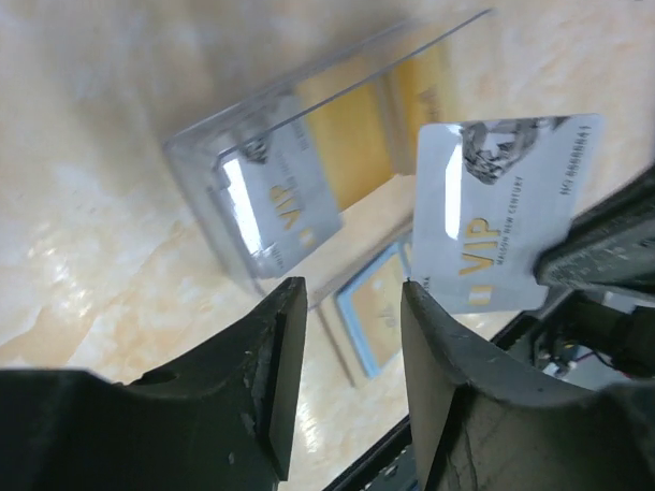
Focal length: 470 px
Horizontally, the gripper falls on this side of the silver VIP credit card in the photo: left
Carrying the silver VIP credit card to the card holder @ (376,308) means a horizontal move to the left in the frame.
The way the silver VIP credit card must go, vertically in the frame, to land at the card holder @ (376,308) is down.
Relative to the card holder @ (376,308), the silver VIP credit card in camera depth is closer.
